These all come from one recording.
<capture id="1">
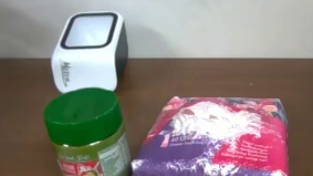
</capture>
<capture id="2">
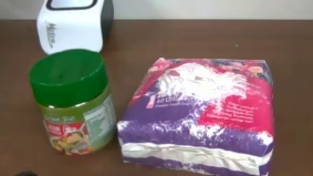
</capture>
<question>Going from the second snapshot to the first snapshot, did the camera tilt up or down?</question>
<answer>up</answer>
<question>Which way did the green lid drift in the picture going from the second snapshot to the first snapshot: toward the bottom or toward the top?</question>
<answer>toward the bottom</answer>
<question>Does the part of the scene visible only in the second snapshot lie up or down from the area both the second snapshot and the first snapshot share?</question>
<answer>down</answer>
